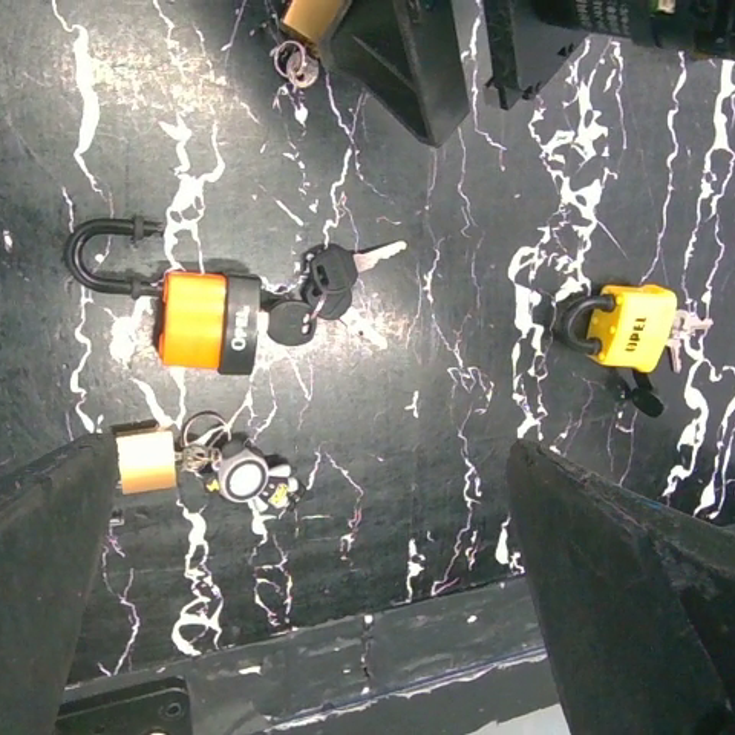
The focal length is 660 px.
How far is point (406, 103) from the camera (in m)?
0.25
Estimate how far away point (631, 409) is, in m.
0.43
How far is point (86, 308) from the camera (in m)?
0.29
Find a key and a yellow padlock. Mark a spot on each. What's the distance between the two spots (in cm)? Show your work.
Key: at (291, 325), depth ≈ 31.4 cm
Yellow padlock: at (634, 310), depth ≈ 37.0 cm
Gap across the image ≈ 19.0 cm
Depth gap = 37.0 - 31.4 = 5.6 cm
Straight-line distance = sqrt(gap across the image^2 + depth gap^2) = sqrt(19.0^2 + 5.6^2) = 19.8 cm
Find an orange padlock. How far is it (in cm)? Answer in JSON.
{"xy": [210, 302], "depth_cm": 29.1}
